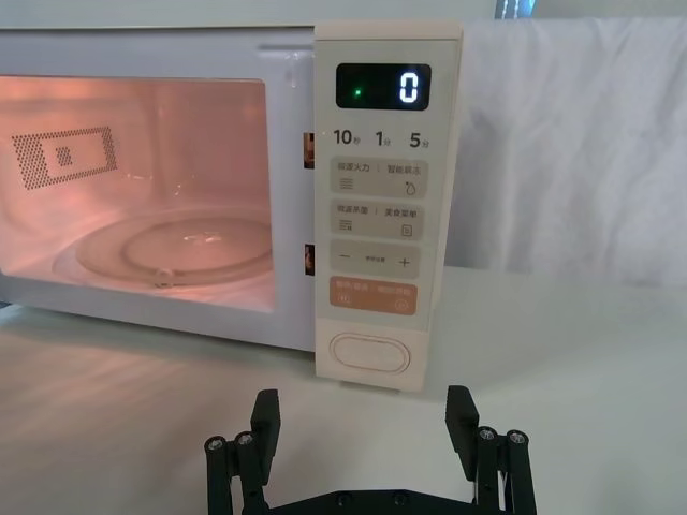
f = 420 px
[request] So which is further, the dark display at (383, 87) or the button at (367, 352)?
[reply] the button
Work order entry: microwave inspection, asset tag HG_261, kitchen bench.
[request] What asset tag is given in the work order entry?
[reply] The asset tag is HG_261.
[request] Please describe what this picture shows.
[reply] A light-coloured microwave with a lit interior sits on a pale surface, with the two black jaws of a gripper in the foreground.
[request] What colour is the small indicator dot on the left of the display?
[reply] The small indicator dot is green.
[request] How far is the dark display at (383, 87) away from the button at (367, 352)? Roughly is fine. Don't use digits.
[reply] eighteen centimetres
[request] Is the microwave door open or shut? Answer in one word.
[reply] Open
